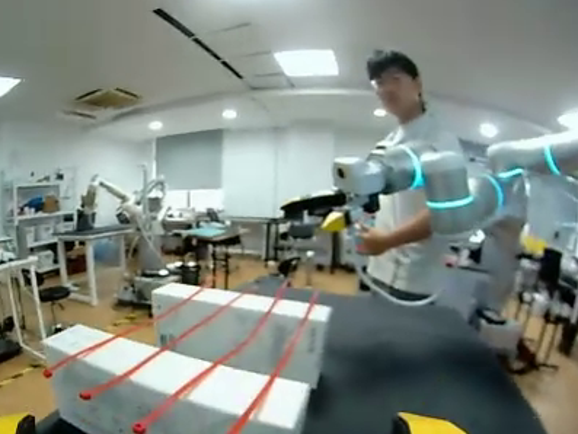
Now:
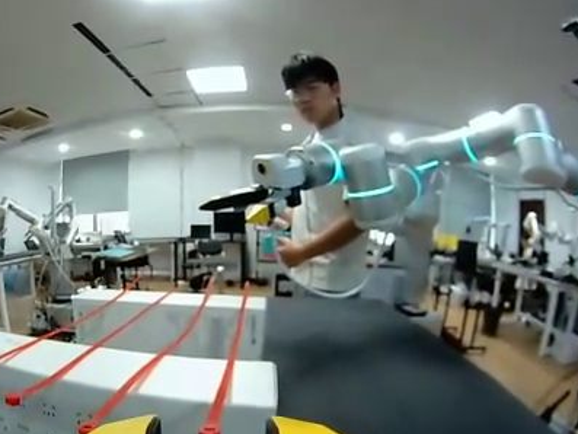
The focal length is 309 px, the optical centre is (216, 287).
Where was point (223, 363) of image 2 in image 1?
[264, 379]
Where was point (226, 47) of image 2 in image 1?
[314, 32]
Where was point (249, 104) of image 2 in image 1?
[342, 88]
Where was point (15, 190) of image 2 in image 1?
[107, 165]
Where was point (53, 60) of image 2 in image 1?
[136, 44]
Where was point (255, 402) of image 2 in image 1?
[278, 421]
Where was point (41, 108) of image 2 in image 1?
[130, 89]
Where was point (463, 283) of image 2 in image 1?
[547, 292]
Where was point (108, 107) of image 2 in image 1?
[198, 87]
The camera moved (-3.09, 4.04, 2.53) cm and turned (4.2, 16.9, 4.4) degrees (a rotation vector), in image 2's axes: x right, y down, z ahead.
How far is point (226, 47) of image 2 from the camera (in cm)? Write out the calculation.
Match in image 1: (314, 32)
Lens distortion: too large to triangulate
Depth by eye ~ 214.3 cm
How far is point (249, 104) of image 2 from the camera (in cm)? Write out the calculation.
Match in image 1: (342, 88)
Lens distortion: too large to triangulate
Depth by eye ~ 346.4 cm
